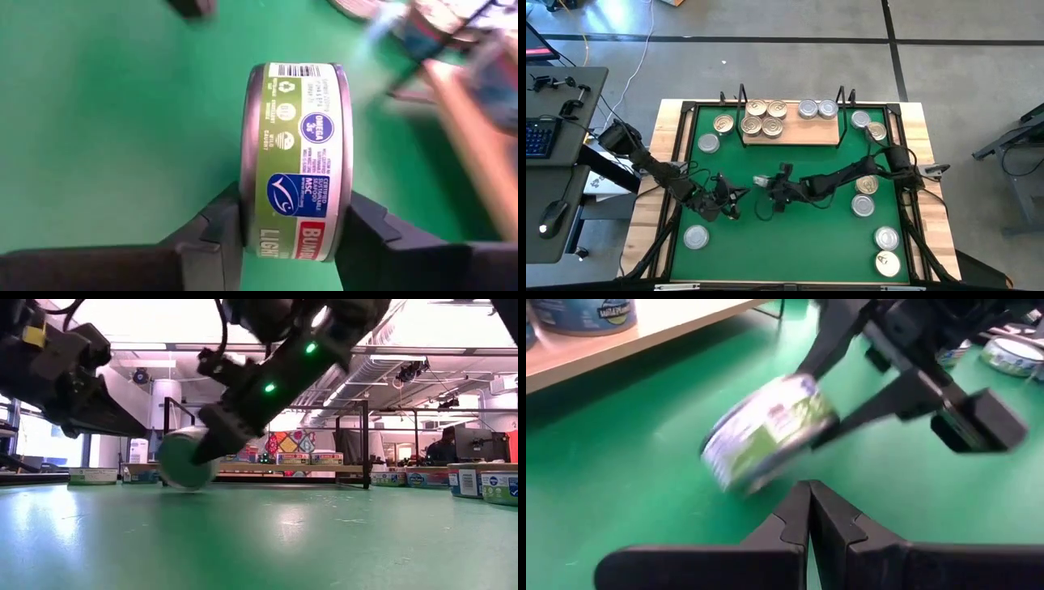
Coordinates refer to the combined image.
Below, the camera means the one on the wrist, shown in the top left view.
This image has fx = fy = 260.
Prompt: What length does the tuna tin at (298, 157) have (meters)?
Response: 0.071 m

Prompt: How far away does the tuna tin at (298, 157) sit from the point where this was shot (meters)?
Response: 0.080 m

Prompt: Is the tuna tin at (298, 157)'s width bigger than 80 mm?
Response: nope

